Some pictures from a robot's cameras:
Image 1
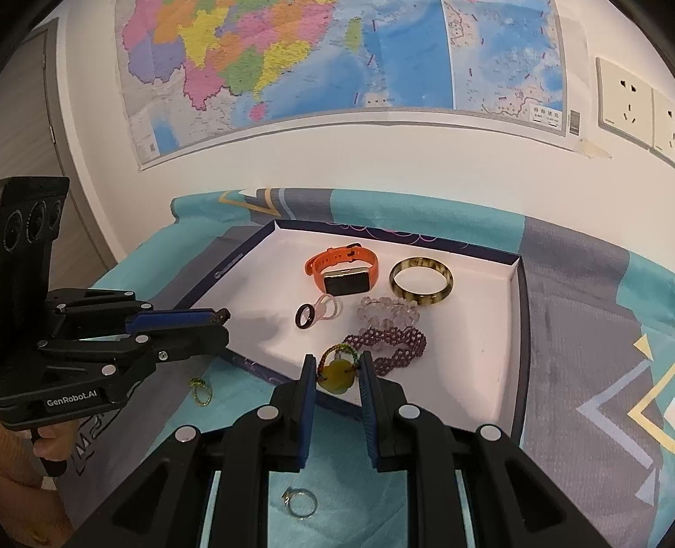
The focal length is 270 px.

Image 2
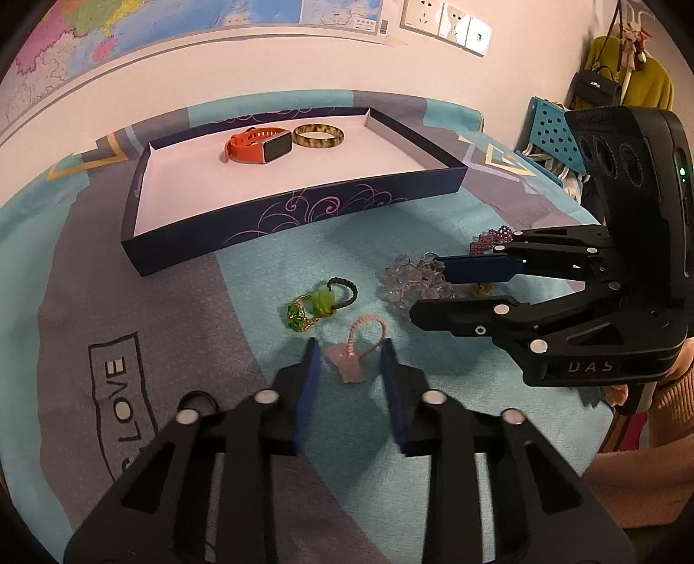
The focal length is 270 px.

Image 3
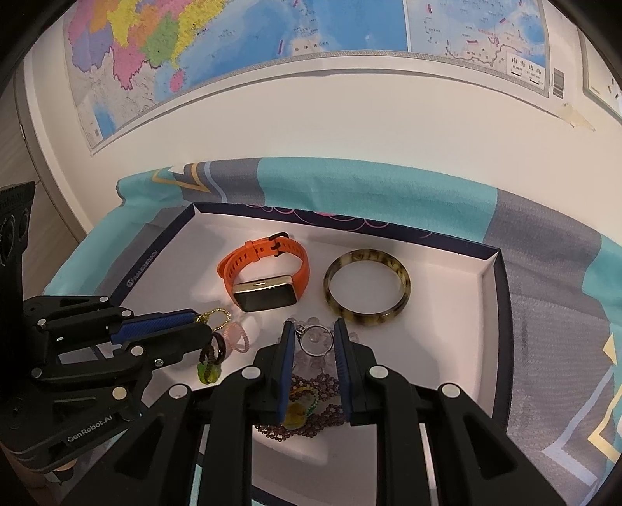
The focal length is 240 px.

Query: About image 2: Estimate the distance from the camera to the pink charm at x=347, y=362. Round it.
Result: Its depth is about 13 centimeters.
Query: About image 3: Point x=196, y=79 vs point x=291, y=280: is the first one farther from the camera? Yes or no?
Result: Yes.
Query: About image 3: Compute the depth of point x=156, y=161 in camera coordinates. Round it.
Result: Roughly 33 centimeters from the viewpoint.
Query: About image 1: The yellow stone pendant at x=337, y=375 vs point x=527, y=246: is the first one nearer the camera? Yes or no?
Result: Yes.
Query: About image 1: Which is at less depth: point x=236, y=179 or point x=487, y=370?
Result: Point x=487, y=370.
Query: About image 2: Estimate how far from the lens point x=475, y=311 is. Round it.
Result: Somewhere near 11 centimeters.
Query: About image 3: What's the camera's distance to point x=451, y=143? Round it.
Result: Depth: 17 centimeters.
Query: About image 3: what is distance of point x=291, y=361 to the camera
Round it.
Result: It's about 9 centimeters away.
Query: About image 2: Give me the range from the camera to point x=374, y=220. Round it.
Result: Close to 20 centimeters.
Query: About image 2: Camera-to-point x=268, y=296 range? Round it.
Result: The camera is 15 centimeters from point x=268, y=296.
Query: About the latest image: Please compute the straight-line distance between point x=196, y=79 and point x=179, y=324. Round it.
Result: 28 centimeters or so.
